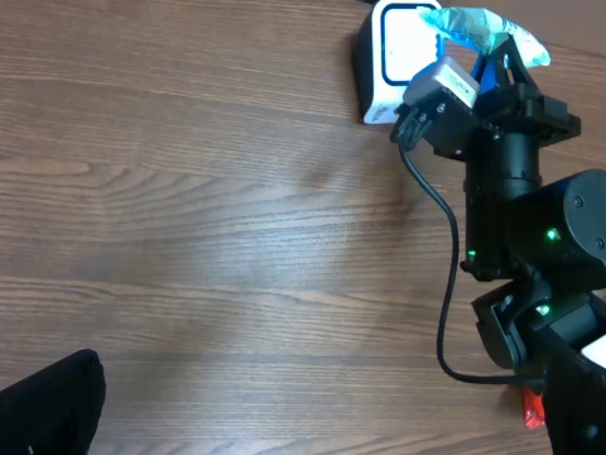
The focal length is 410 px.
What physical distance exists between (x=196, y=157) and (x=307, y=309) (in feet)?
0.698

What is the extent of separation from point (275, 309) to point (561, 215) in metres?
0.306

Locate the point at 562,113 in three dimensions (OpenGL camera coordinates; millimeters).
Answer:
(200, 88, -308)

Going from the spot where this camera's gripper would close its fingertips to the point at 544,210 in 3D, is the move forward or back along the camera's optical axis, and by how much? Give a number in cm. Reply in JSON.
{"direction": "forward", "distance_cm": 16.4}

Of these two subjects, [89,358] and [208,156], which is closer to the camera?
[89,358]

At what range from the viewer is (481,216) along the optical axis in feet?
1.055

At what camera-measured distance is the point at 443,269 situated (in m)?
0.514

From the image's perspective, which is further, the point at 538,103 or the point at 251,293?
the point at 251,293

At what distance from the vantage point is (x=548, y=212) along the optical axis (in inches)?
10.07

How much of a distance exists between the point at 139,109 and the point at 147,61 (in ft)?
0.187

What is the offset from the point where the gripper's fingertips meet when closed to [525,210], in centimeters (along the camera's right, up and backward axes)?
(15.1, 4.6, -18.1)

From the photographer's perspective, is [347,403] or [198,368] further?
[347,403]

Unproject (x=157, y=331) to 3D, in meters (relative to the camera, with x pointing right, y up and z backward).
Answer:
(-0.154, -0.110, -0.436)

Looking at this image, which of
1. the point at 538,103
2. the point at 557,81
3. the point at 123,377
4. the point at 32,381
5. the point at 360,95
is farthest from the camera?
the point at 557,81

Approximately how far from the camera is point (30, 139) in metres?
0.431

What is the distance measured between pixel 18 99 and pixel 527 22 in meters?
0.660

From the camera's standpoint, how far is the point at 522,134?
0.318 m

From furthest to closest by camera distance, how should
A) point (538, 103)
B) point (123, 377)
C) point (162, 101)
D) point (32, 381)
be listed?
point (162, 101) → point (123, 377) → point (538, 103) → point (32, 381)

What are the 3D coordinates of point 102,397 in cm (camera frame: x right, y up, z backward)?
(-4.7, -4.0, -9.8)

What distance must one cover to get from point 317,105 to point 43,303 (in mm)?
369

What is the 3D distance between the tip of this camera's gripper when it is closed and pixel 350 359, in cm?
40.3

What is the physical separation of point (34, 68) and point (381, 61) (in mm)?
371

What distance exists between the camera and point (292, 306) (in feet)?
1.538

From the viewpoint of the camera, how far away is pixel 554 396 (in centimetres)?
7.6

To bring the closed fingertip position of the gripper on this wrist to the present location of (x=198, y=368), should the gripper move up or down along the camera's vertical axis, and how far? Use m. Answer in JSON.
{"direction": "down", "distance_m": 0.117}

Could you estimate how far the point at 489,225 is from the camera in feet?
1.033

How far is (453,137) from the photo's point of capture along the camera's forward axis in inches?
13.30
